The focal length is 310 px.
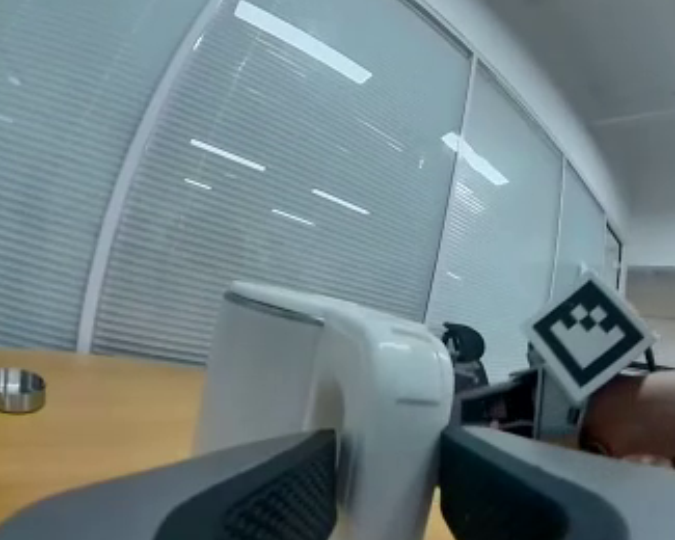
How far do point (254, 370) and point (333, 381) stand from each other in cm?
5.6

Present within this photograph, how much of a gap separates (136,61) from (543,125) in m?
2.151

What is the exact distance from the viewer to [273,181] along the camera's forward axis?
0.917m

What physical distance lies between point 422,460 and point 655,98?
3739 mm

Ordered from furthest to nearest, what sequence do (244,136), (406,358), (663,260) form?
(663,260) → (244,136) → (406,358)

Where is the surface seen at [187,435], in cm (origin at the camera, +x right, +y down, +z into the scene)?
(-24.4, 25.6, 45.2)

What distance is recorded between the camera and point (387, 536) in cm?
8.7

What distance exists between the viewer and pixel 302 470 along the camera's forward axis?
0.294 ft

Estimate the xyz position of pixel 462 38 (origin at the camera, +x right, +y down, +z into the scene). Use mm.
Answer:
(562, -1152, 1260)

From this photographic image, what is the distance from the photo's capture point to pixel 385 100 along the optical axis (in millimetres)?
1091

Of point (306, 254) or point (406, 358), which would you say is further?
point (306, 254)

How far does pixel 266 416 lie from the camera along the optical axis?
0.146 m

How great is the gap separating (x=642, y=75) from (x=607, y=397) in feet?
11.198

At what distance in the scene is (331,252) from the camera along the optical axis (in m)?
1.008

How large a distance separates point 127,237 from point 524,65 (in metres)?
2.351

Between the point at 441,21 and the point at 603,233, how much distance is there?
2559mm

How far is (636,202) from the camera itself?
287.6 centimetres

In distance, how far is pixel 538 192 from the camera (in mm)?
1676

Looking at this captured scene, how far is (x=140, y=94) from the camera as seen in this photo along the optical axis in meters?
0.733

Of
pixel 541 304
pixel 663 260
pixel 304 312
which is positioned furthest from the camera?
pixel 663 260

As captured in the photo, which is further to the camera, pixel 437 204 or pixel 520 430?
pixel 437 204

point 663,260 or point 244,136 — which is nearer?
point 244,136

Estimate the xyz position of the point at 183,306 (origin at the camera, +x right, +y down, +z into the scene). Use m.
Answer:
(-0.410, 0.093, 0.815)
